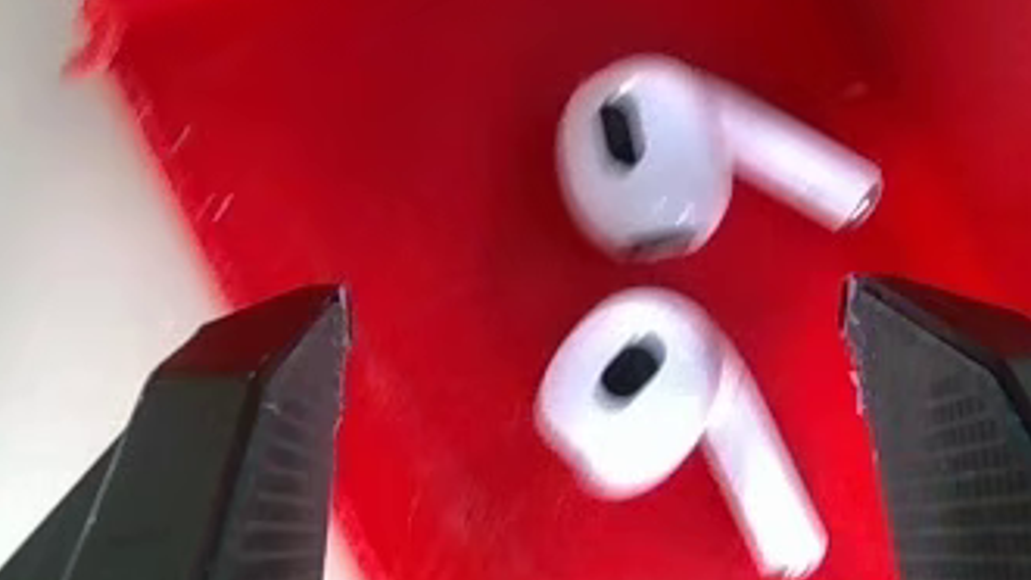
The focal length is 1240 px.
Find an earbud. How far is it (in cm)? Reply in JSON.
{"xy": [643, 385], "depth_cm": 12.0}
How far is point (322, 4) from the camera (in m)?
0.13
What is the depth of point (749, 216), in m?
0.13
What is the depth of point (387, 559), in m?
0.12
